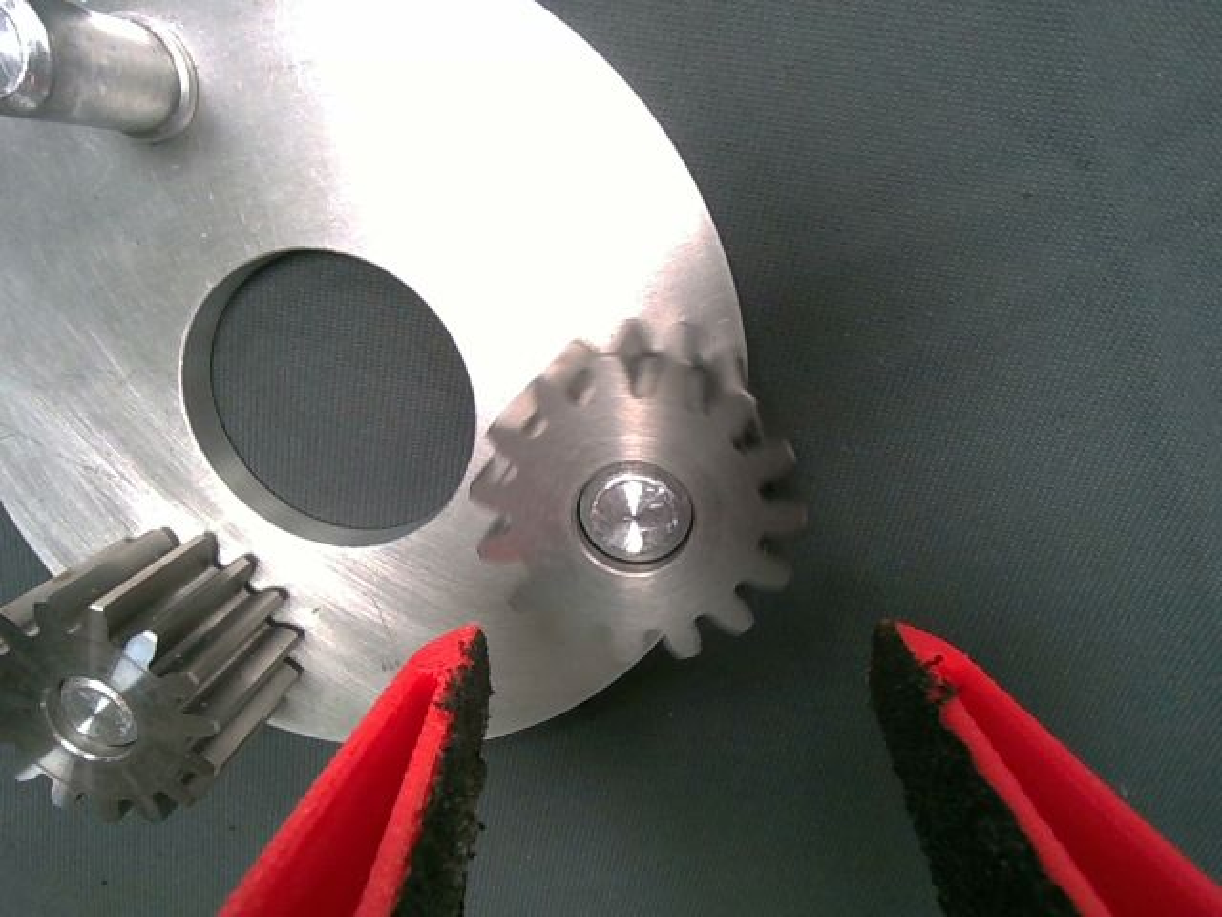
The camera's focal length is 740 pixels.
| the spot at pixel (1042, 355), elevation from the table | 0.0 cm |
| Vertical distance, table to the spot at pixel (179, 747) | 3.3 cm |
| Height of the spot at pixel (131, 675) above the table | 3.3 cm |
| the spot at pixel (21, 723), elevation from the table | 3.4 cm |
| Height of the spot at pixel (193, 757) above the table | 3.3 cm |
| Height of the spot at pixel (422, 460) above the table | 0.0 cm |
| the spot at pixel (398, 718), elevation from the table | 6.0 cm |
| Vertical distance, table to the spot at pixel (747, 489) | 3.0 cm |
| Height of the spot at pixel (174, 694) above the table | 3.2 cm |
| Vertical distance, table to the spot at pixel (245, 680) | 2.2 cm |
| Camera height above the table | 11.8 cm |
